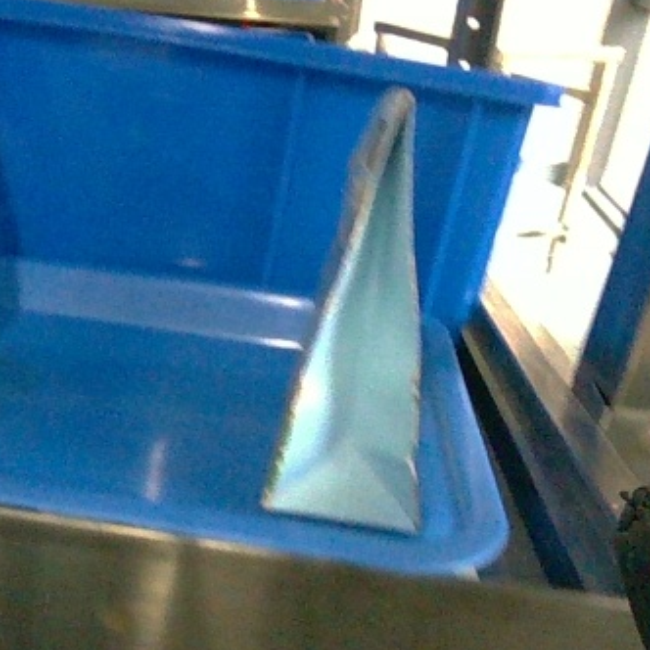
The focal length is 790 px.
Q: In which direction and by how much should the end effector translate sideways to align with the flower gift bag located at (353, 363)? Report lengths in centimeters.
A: right 3.7
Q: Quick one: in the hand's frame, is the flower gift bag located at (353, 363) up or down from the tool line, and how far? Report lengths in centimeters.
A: down 8.6
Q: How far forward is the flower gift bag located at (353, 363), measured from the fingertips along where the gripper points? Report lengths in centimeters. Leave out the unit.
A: 16.2
